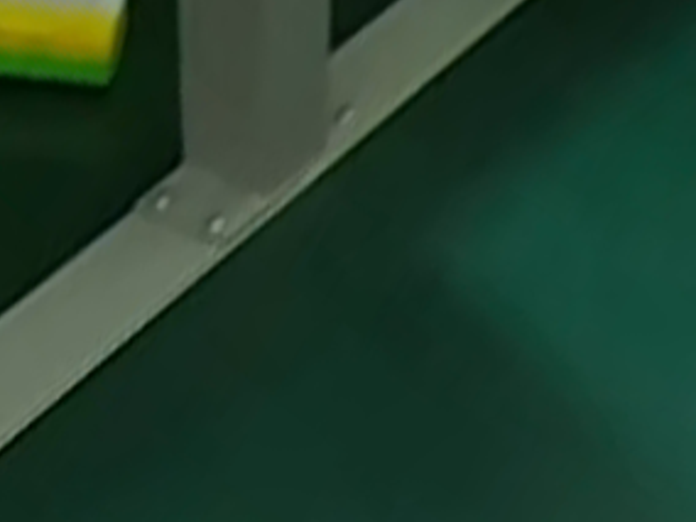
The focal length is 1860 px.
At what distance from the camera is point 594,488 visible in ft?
1.90

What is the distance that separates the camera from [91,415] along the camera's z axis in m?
0.58

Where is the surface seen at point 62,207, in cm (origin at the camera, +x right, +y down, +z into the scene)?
(-12.1, -2.3, 78.3)

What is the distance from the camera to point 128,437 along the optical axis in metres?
0.58

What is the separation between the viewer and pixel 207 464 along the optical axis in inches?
22.59

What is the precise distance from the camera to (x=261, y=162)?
0.68 metres

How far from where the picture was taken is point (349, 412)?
59.9 cm

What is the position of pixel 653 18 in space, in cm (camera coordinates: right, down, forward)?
(13.3, -10.6, 84.9)

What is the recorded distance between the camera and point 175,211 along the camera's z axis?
0.67 meters

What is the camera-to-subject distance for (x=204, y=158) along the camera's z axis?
0.68m

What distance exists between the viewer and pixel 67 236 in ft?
2.60

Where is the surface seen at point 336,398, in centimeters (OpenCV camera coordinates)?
(-0.4, 4.4, 60.4)
